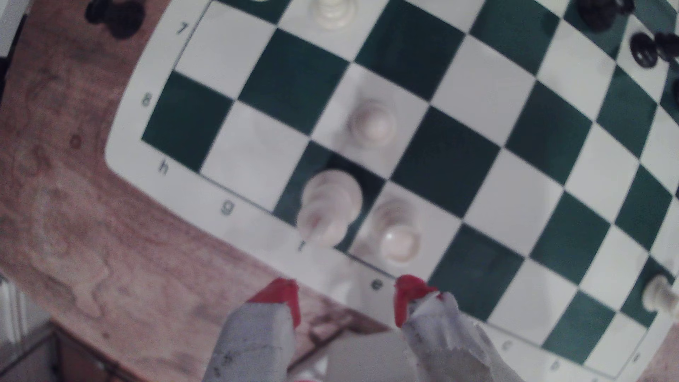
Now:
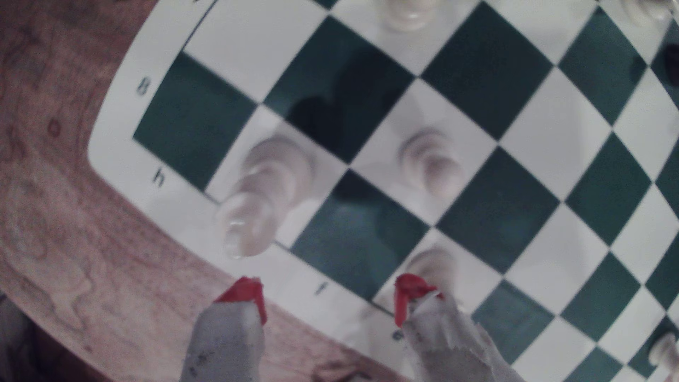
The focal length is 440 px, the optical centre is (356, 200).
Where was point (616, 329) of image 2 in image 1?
[595, 271]
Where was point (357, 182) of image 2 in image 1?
[318, 150]
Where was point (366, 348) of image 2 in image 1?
[352, 301]
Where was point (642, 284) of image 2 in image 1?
[612, 223]
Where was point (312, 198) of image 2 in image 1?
[284, 168]
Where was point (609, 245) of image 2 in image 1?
[563, 185]
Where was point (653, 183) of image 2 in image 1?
[593, 121]
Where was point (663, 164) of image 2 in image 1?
[601, 103]
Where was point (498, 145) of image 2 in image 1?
[430, 105]
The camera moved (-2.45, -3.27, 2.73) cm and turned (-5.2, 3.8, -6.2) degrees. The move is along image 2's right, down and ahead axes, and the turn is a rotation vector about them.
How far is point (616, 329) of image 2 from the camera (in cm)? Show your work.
Match in image 1: (595, 271)
Lens distortion: too large to triangulate
Depth ≈ 16.5 cm
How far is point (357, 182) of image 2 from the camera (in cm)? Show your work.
Match in image 1: (318, 150)
Lens distortion: small
Corrected for the turn = (318, 150) rotated by (5.2, -3.8, 6.2) degrees = (296, 103)
Disparity in y = 103 - 182 = -79 px
Pixels from centre = 103 - 200 = -97 px
Depth = (focal length * move down - pixels from centre * move ahead) / disparity = (440 * (-3.27) - (-97) * 2.73) / (-79) = (-1438.8 - (-264.81)) / (-79) = -1173.99 / (-79) = 14.9 cm
